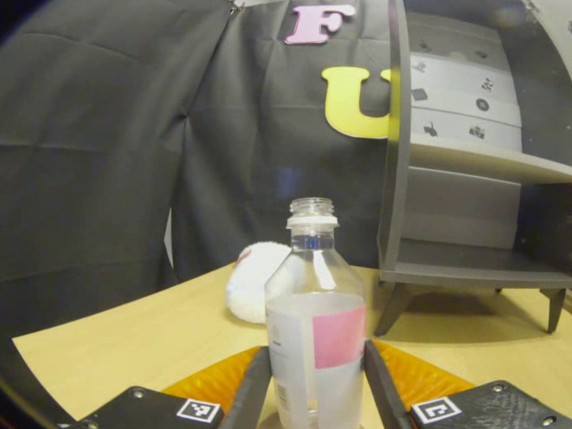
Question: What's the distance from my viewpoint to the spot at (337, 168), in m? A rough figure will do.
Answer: 0.76 meters

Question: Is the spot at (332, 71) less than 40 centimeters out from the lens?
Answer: no

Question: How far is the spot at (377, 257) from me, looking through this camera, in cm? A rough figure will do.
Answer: 74 centimeters

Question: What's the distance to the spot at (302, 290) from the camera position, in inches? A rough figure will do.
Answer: 5 inches

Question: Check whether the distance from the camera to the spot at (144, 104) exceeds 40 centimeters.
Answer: yes

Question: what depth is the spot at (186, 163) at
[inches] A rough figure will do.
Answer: 35 inches

